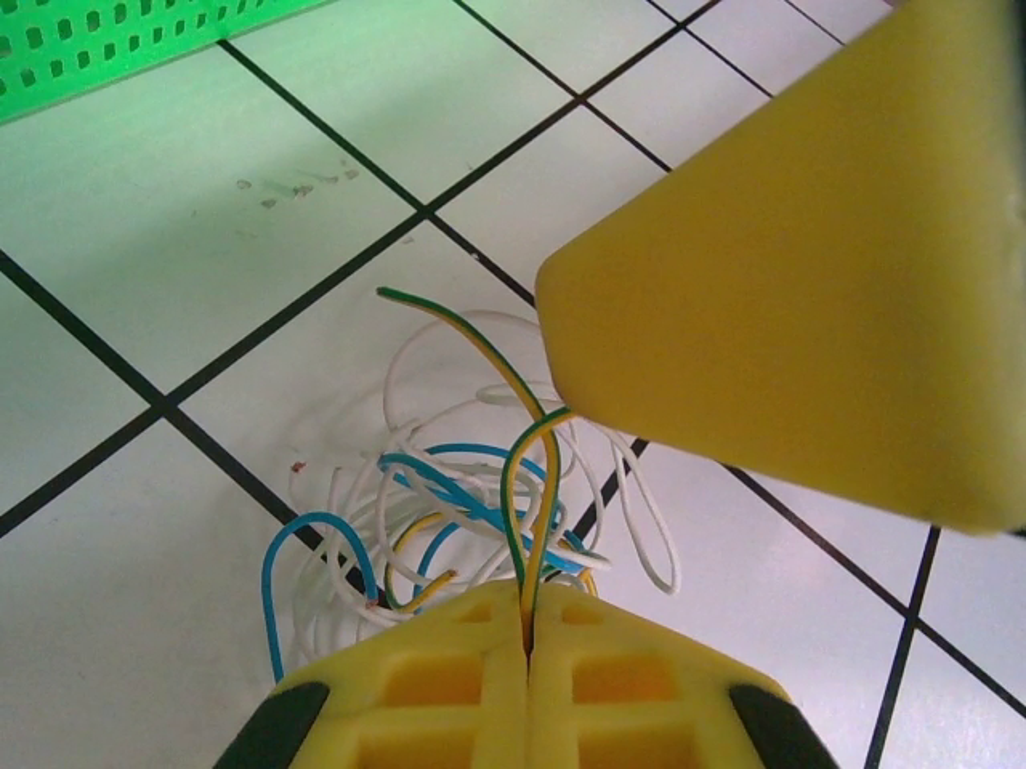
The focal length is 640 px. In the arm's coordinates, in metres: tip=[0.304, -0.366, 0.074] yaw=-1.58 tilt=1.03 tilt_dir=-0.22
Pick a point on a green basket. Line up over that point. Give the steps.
Green basket: at (61, 47)
Spot straight below the gripper: (519, 618)
Offset right in the image ≈ -0.111 m
Offset up in the image ≈ 0.139 m
Image right, in the arm's axes = (cos(yaw), sin(yaw)) = (cos(-1.58), sin(-1.58)) = (-0.009, -1.000)
Image up, in the arm's axes = (-sin(yaw), cos(yaw)) = (1.000, -0.009)
Move = offset right × image right + offset up × image up = -0.111 × (-0.009, -1.000) + 0.139 × (1.000, -0.009) = (0.140, 0.110) m
Goal = tip + move = (0.304, -0.366) + (0.140, 0.110) = (0.444, -0.256) m
Length of the move = √(0.140² + 0.110²) = 0.178 m
Lined up before moving (within 0.02 m)? 0.178 ≥ 0.02, so no
